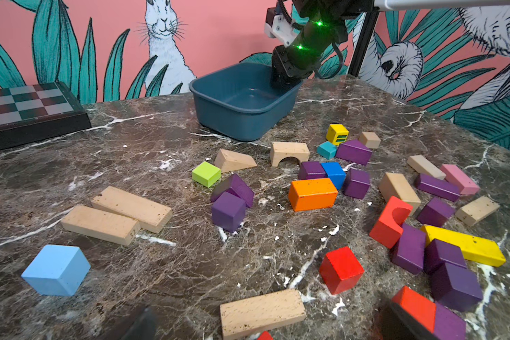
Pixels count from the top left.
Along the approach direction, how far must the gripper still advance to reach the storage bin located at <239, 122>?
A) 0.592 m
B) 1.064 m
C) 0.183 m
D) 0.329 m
D
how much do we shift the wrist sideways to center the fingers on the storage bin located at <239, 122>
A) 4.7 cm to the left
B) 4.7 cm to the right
A
